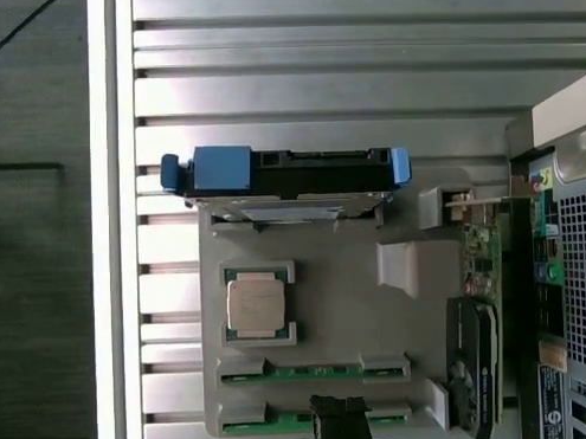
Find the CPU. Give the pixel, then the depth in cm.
(x=259, y=303), 35.3 centimetres
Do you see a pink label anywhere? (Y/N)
N
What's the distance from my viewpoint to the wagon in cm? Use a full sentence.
This photo doesn't show any wagon.
